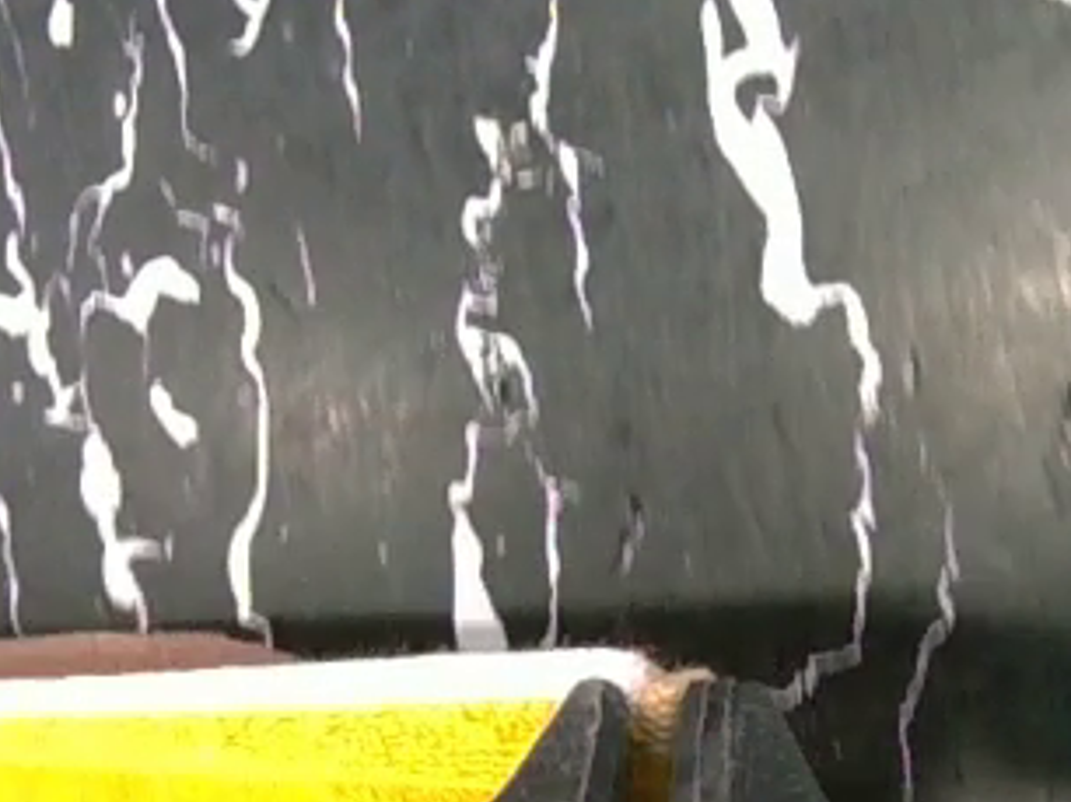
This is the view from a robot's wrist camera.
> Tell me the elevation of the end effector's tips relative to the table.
The tips are 2.7 inches up.
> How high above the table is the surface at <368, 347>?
It's 0.0 inches up.
